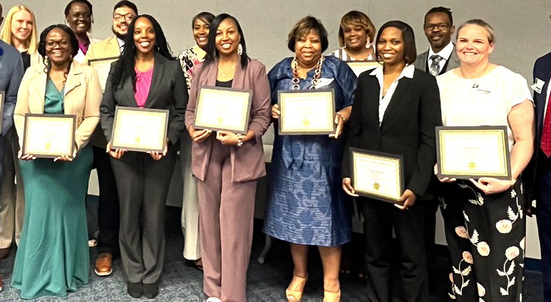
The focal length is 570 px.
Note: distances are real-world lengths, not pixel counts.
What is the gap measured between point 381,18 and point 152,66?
2374mm

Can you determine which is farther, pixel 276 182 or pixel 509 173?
pixel 276 182

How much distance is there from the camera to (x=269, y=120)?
9.90 ft

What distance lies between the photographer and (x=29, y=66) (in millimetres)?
3468

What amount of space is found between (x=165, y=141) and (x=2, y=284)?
4.56 feet

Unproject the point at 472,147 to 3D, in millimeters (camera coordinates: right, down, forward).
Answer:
(802, -15, 2423)

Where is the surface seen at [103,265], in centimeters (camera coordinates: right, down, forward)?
(-109, 73, 356)

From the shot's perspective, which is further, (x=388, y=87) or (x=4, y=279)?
(x=4, y=279)

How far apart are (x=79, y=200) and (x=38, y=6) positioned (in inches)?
141

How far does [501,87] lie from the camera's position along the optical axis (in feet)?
8.06

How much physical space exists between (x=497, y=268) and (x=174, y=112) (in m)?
1.78

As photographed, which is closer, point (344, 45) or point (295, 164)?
point (295, 164)

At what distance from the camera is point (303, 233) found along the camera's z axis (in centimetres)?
301

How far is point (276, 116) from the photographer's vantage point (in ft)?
9.74

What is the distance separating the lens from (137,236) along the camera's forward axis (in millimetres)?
3270

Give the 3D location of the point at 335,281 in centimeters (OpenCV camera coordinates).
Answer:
(32, 71, 317)

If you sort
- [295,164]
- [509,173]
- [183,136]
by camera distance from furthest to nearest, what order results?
1. [183,136]
2. [295,164]
3. [509,173]

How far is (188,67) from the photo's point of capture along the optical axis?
3619mm

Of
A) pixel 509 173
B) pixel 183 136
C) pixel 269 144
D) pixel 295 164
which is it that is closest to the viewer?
pixel 509 173

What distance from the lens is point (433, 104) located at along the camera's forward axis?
8.52 ft

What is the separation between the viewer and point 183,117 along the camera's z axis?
3157 mm

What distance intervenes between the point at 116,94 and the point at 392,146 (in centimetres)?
151

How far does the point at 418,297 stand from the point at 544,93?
3.58 ft
